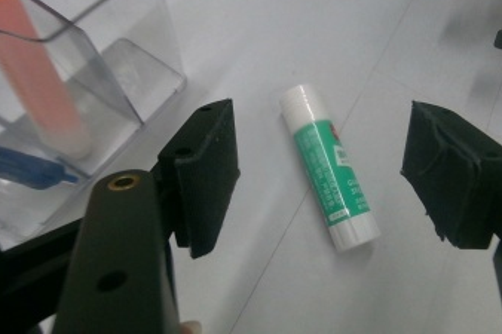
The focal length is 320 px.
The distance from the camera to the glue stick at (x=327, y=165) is 17cm.
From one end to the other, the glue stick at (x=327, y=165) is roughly 10cm.
